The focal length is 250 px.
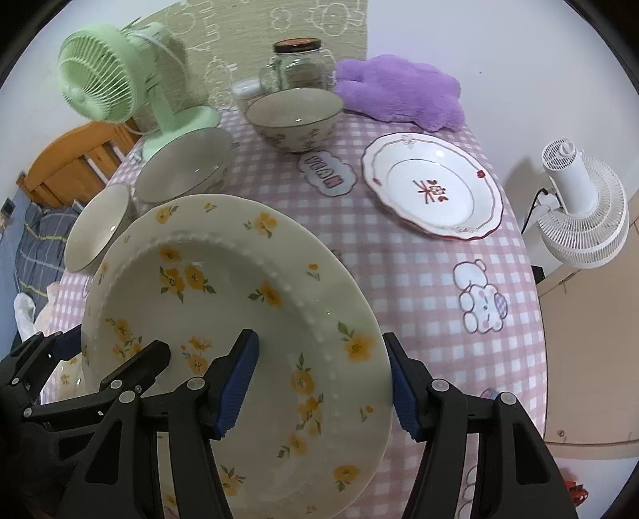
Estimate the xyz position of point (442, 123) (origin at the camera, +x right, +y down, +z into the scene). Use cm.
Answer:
(20.3, -24.6, 30.9)

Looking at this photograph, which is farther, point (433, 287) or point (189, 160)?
point (189, 160)

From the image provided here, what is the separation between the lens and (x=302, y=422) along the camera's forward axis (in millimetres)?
105

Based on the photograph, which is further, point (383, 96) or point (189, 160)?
point (383, 96)

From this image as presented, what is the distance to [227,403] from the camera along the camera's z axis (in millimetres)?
71

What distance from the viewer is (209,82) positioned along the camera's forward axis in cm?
35.5

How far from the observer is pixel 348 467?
8.1 centimetres

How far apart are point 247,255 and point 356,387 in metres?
0.074

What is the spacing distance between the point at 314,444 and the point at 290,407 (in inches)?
0.94

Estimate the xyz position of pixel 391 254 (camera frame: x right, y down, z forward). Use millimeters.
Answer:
(73, -19, 236)

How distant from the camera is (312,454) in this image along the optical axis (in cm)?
9.2

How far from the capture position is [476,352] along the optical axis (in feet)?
0.615

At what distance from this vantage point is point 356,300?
97 millimetres

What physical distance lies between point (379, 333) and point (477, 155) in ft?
1.264

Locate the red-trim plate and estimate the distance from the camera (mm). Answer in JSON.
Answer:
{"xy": [431, 188], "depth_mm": 267}

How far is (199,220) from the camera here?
114 mm

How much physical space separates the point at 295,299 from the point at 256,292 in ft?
0.088

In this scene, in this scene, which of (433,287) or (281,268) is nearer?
(281,268)
